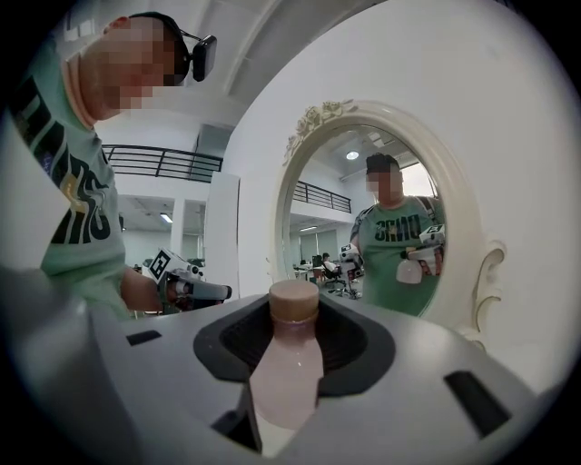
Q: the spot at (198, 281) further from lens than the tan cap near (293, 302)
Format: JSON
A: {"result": true}
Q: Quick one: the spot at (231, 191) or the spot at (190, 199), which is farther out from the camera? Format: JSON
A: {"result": "spot at (190, 199)"}
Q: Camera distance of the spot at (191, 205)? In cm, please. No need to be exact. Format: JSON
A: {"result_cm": 294}
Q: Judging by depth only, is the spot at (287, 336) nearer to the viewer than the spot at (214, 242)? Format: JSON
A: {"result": true}
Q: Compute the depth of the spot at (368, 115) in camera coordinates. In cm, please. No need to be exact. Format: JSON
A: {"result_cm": 22}
